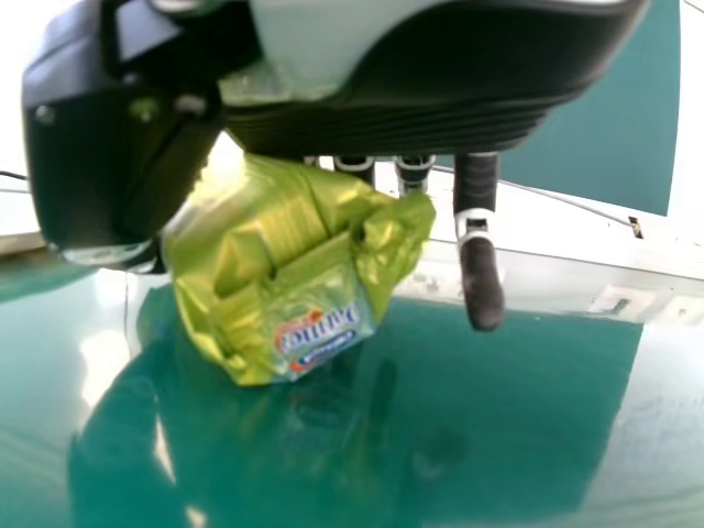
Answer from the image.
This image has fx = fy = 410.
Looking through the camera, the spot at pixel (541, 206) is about 58.4 centimetres away.
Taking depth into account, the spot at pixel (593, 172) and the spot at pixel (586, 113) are 9.9 centimetres apart.
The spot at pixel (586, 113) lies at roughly 61.6 centimetres from the camera.
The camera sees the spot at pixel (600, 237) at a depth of 56.6 centimetres.
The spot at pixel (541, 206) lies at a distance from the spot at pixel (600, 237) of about 10.0 centimetres.
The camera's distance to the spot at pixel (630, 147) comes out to 63.2 centimetres.
